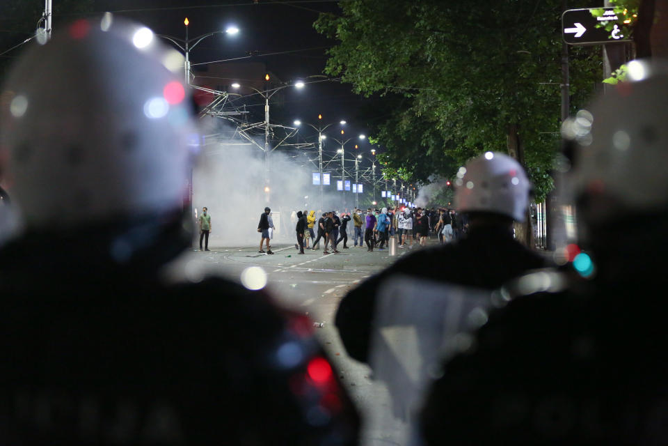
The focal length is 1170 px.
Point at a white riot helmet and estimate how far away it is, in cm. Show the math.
Location: (493, 186)
Edge pixels: (456, 180), (529, 191)
Size in the image = sqrt((529 - 456)^2 + (191 - 180)^2) = 74 px
Physical size: about 28.0 cm
Distance from the camera = focal length * physical size / size in the image = 1170 * 28.0 / 74 = 442.7 cm
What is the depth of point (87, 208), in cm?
402.6
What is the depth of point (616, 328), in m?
3.957
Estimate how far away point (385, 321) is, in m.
4.280
